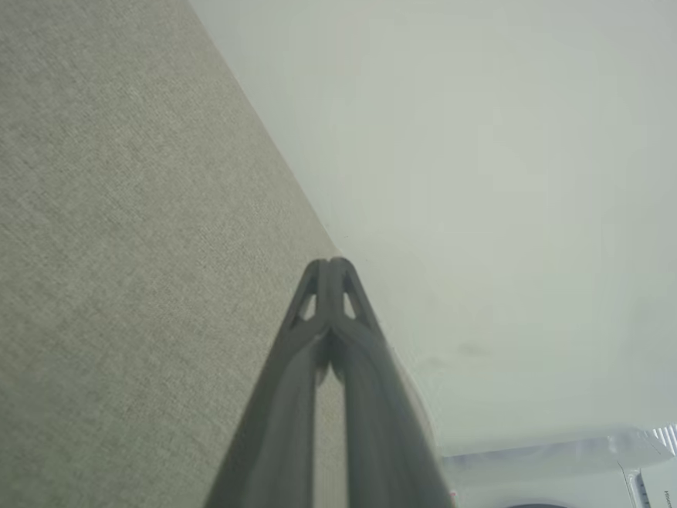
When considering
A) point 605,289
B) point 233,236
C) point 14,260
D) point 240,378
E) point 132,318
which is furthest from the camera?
point 605,289

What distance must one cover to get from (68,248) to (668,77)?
2.294 feet

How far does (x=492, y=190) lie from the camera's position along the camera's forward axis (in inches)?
24.69

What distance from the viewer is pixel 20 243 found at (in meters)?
0.146

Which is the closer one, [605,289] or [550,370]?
[605,289]

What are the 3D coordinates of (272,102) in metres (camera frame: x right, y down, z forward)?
(-0.102, -0.233, 0.570)

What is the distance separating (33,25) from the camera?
0.175 meters

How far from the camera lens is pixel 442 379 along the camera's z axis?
0.962 meters

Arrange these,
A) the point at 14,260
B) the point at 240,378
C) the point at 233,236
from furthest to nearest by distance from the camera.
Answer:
the point at 233,236
the point at 240,378
the point at 14,260

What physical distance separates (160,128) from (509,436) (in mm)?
1200

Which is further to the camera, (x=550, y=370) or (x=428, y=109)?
(x=550, y=370)

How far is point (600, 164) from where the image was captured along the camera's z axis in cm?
57.9

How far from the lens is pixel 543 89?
521mm

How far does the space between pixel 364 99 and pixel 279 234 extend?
318 millimetres

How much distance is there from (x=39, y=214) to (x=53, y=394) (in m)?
0.073

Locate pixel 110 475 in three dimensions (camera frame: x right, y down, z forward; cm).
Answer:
(-9.4, 9.1, 15.5)

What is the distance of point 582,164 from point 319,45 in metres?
0.444

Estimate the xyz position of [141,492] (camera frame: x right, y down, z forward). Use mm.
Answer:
(-86, 104, 165)

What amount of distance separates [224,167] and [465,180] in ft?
1.468

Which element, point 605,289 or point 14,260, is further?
point 605,289

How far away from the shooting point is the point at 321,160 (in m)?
0.622

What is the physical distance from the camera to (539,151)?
57.8 cm

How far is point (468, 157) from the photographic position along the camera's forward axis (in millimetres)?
596
